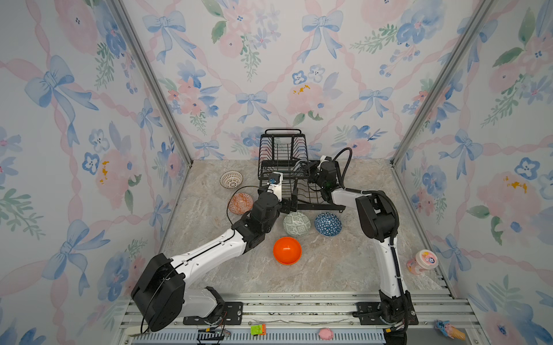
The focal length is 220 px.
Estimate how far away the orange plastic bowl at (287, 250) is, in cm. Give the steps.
Real span ≈ 11.2 cm
Edge pixels: (274, 244), (300, 257)
Span in pixels = √((300 - 274)² + (257 - 244)²) = 29 px
Distance = focal length · real span / span in pixels = 220 · 11.2 / 29 = 85.0 cm
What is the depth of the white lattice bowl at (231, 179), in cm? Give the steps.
Real span ≈ 11.7 cm
Edge pixels: (219, 179), (243, 179)
Span in pixels = 243 - 219 = 24 px
Distance = focal length · real span / span in pixels = 220 · 11.7 / 24 = 107.2 cm
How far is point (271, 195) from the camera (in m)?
0.606
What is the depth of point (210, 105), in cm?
99.9
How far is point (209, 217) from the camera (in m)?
1.003
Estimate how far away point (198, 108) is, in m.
1.007
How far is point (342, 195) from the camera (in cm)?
77.0
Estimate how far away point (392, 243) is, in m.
0.623
